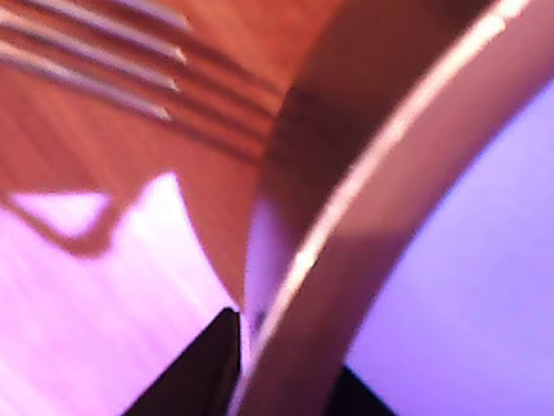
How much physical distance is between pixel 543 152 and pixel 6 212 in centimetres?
12.1

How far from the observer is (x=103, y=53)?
180mm

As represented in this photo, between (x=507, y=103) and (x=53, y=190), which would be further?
(x=53, y=190)

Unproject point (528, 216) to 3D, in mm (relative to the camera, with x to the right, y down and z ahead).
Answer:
(57, 2, 200)

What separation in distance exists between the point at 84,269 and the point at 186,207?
2.9 centimetres

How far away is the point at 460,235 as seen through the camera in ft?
0.66

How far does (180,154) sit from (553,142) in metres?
0.08

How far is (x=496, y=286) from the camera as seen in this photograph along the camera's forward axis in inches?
8.21

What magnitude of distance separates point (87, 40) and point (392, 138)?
0.12 metres

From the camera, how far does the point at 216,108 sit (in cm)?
18.8

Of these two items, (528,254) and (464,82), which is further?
(528,254)

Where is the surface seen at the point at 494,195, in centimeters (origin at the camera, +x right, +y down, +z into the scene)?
(4.9, -0.3, 19.6)

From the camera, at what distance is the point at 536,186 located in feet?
0.65

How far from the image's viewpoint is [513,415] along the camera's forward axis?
0.720 feet

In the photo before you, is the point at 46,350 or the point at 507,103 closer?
the point at 507,103

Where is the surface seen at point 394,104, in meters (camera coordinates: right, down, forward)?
(0.011, -0.009, 0.078)

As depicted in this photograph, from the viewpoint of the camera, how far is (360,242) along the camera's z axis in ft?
0.26

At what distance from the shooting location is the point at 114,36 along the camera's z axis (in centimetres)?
17.9

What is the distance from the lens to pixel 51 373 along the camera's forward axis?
21.4cm

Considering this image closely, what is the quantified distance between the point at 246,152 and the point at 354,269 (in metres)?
0.11
